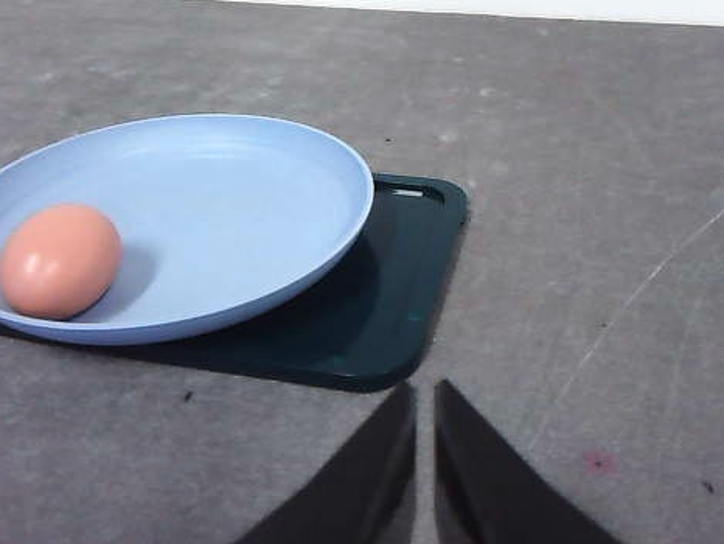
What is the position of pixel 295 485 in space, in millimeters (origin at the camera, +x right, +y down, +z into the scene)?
(-23, 74, 253)

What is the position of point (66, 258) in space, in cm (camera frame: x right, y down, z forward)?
(-12.0, -0.6, 30.0)

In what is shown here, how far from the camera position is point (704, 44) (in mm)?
600

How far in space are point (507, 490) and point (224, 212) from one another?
12.55 inches

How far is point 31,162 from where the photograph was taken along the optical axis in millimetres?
393

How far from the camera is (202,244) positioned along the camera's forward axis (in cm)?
36.2

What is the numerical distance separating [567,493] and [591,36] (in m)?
0.505

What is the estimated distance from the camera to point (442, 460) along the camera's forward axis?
0.333 ft

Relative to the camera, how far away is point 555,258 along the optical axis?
35.2cm

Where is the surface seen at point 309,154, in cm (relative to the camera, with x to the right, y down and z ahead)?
(-3.0, -6.8, 40.5)

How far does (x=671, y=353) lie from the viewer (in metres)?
0.293

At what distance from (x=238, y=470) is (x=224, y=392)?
4.0cm

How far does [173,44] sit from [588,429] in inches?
20.61

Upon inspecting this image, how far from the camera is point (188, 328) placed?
0.283 meters

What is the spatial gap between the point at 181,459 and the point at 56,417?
0.057 m

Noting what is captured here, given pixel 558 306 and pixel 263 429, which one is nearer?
pixel 263 429

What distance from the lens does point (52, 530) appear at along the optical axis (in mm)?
246

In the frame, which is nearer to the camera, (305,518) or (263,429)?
(305,518)

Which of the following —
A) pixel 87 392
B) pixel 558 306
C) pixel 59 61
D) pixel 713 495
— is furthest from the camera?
pixel 59 61

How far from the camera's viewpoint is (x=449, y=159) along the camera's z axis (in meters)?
0.443

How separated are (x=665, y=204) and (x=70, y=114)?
16.17 inches

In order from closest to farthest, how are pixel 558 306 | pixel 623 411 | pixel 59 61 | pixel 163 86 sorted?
pixel 623 411 → pixel 558 306 → pixel 163 86 → pixel 59 61
